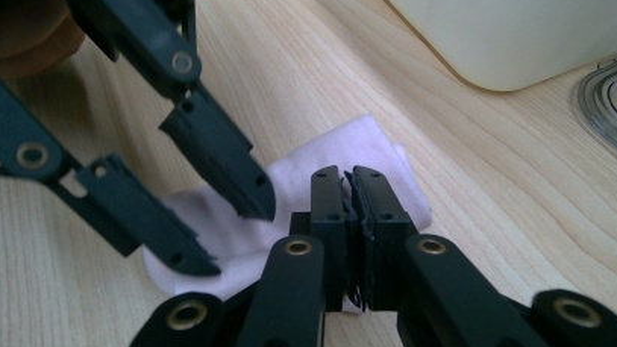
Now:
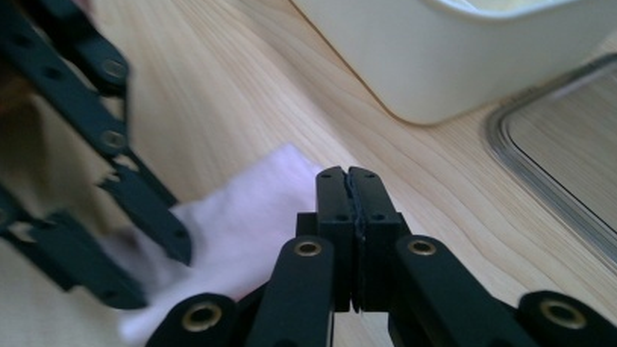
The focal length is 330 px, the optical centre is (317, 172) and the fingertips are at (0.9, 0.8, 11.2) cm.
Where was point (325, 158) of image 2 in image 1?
[386, 128]
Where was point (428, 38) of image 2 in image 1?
out of view
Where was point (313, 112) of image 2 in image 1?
[370, 77]
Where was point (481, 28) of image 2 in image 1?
out of view
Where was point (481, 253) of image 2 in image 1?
[578, 245]
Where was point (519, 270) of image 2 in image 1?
out of view
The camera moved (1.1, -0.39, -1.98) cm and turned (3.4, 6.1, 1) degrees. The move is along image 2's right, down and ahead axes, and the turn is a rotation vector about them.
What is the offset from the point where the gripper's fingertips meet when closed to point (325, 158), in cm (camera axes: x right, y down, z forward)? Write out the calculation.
In image 1: (386, 128)
Lens distortion: small
With the camera's turn undone = (386, 128) rotated by (-3.4, -6.1, -1) degrees = (349, 147)
Shift in x = 349 − 325 = 24 px
Pixels from centre = 349 − 317 = 32 px
Depth = (focal length × move right − pixels from centre × move ahead) / shift = (330 × 1.1 − 32 × (-1.98)) / 24 = (363 − (-63.36)) / 24 = 426.36 / 24 = 17.8 cm
Right of the camera = (x − centre x) × depth / focal length = (325 − 317) × 17.8 / 330 = 0.4 cm
Down from the camera = (y − centre y) × depth / focal length = (158 − 172) × 17.8 / 330 = -0.8 cm
From the fingertips = (right, down, depth) − fingertips = (0.4, -0.8, 17.8) − (0.9, 0.8, 11.2) = (-0.5, -1.6, 6.6) cm
Is that point where the fingertips would close? no
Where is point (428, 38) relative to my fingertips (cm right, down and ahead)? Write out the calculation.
In image 1: out of view, so can't triangulate
Depth by eye ≈ 15.4 cm
Right of the camera = (x − centre x) × depth / focal length = (428 − 317) × 15.4 / 330 = 5.2 cm
Down from the camera = (y − centre y) × depth / focal length = (38 − 172) × 15.4 / 330 = -6.3 cm
From the fingertips = (right, down, depth) − fingertips = (5.2, -6.3, 15.4) − (0.9, 0.8, 11.2) = (4.3, -7.1, 4.2) cm
Is that point where the fingertips would close? no
